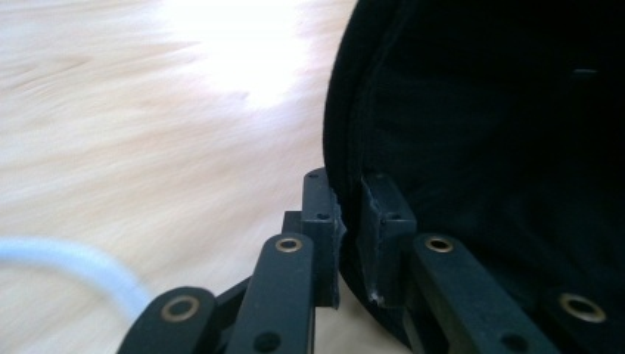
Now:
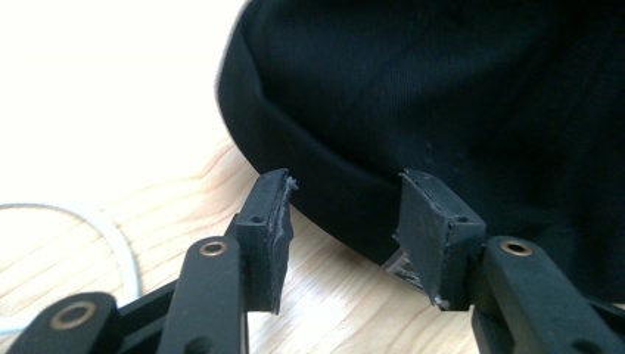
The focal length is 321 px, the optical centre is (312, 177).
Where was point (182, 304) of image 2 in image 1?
on the gripper
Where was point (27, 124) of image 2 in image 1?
[65, 144]
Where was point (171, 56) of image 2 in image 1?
[240, 85]
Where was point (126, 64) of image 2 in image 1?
[187, 86]
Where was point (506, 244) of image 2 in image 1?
on the gripper
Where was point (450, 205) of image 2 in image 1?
on the gripper
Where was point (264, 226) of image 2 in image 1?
on the gripper
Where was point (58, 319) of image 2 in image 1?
on the gripper
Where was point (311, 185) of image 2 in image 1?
moved
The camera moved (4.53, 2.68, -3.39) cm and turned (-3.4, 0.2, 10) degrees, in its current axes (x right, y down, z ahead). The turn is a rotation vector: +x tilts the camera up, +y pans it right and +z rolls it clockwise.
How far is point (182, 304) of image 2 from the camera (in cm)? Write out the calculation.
In image 1: it moves with the camera, so can't triangulate
Depth ≈ 5.2 cm
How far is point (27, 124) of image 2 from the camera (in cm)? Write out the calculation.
In image 1: (65, 144)
Lens distortion: small
Corrected for the turn = (65, 144) rotated by (3.4, -0.2, -10) degrees = (59, 169)
Parallax in y = 169 - 124 = 45 px
Pixels from centre = 169 - 177 = -8 px
Depth = (focal length × move down - pixels from centre × move ahead) / parallax = (321 × 2.68 - (-8) × (-3.39)) / 45 = (860.28 - 27.12) / 45 = 833.16 / 45 = 18.5 cm
